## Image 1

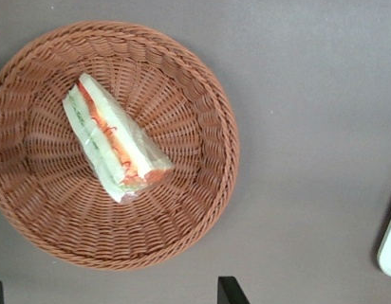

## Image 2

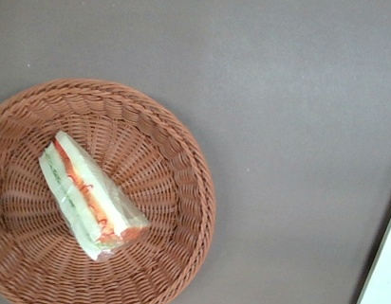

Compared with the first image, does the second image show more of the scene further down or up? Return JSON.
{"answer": "up"}
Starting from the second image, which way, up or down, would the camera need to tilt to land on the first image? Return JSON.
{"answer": "down"}
